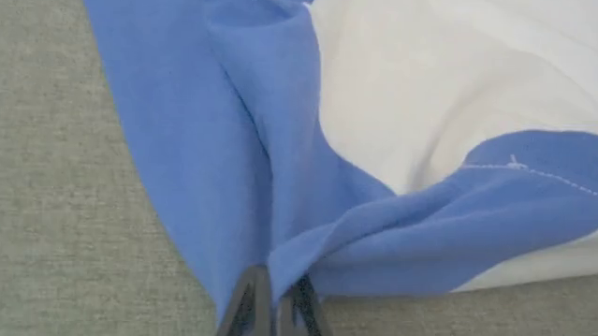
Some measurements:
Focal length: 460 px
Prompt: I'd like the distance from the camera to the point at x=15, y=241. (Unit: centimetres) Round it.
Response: Seen from the camera, the point at x=15, y=241 lies at a depth of 13 cm.

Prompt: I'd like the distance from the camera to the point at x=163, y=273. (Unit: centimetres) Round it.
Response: Seen from the camera, the point at x=163, y=273 lies at a depth of 14 cm.

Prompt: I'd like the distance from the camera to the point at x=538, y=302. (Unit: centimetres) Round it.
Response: Seen from the camera, the point at x=538, y=302 lies at a depth of 17 cm.

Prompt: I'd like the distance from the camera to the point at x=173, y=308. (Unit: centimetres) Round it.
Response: Seen from the camera, the point at x=173, y=308 lies at a depth of 13 cm.

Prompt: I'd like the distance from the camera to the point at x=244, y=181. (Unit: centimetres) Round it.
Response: Seen from the camera, the point at x=244, y=181 lies at a depth of 15 cm.

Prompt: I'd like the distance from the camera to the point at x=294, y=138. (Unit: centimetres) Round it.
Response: Seen from the camera, the point at x=294, y=138 lies at a depth of 15 cm.

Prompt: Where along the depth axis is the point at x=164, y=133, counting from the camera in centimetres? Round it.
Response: From the lens, the point at x=164, y=133 is about 16 cm away.

